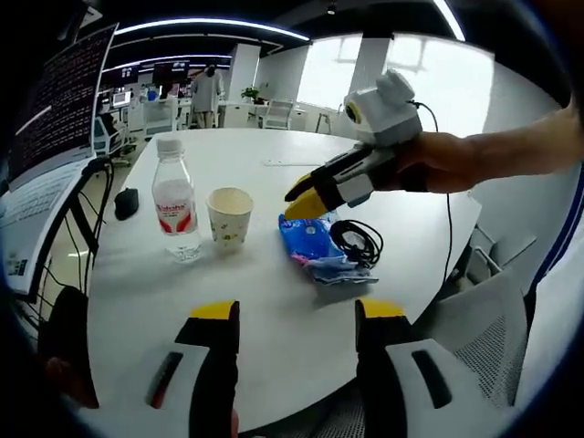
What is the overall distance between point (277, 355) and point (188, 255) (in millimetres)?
179

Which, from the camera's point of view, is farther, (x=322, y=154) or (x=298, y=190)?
(x=322, y=154)

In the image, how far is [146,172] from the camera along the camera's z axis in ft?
1.393

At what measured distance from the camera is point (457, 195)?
1.025 meters

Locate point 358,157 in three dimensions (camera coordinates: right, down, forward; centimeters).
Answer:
(7.0, -6.9, 20.8)

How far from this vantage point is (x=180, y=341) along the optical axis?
60 millimetres

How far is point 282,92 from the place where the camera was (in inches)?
183.80

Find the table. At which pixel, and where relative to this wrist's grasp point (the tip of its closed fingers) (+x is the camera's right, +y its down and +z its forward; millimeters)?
[274, 301], offset (-28, 60, 110)

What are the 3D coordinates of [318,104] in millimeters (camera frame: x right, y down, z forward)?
(455, -2561, 3815)

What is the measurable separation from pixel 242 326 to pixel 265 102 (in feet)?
12.372

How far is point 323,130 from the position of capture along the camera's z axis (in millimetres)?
3383

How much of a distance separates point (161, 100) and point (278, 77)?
430.1 cm

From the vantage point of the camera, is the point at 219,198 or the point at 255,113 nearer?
the point at 219,198

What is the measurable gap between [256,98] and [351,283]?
385.5cm

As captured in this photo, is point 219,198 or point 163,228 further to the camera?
point 219,198

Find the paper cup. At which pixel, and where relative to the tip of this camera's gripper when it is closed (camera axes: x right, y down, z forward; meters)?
[229,216], offset (-0.085, -0.051, 0.111)

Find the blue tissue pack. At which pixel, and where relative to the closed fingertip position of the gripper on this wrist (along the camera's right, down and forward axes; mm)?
(308, 239), offset (20, -15, 188)

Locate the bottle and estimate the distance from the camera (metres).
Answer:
(175, 197), 0.180 metres

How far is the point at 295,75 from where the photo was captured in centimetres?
412.5

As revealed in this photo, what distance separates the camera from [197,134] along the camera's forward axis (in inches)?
31.72

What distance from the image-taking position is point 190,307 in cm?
19.5
